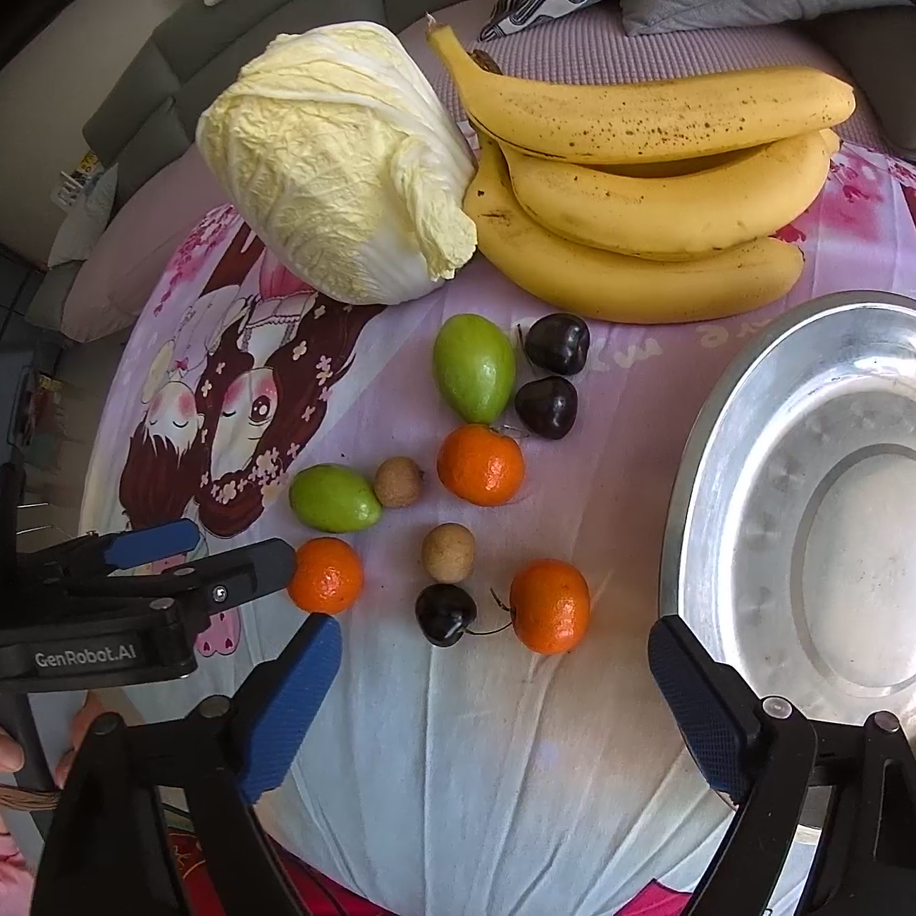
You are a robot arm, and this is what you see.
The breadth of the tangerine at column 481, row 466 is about 3.7 cm.
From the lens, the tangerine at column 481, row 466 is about 17.5 cm away.
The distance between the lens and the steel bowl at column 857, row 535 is 14.0 cm.
